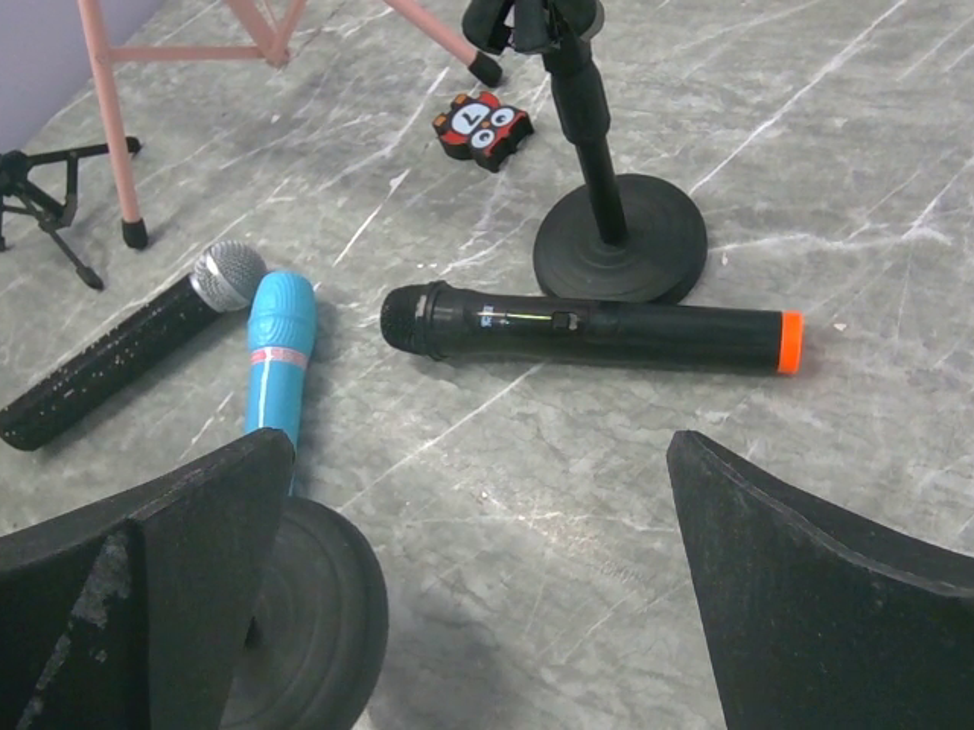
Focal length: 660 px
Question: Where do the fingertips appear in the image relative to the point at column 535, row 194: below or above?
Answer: below

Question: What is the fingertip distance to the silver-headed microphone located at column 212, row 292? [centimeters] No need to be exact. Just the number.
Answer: 39

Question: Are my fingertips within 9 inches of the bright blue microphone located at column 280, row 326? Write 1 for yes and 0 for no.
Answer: 0

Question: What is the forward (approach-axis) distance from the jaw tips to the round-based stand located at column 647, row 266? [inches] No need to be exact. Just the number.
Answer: 9

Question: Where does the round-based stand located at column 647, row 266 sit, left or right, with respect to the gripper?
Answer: right

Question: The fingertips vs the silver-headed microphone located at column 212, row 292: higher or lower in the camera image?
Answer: lower

